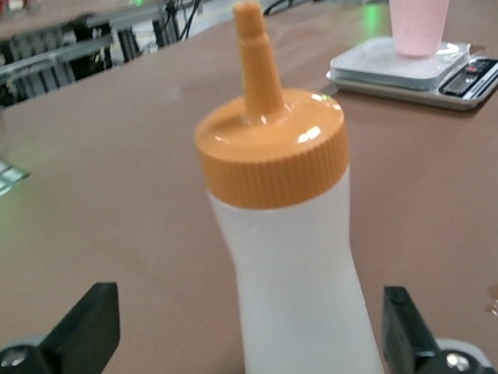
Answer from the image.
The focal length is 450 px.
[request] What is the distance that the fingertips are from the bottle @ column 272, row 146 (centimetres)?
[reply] Measured from the fingertips, the bottle @ column 272, row 146 is 6.1 cm away.
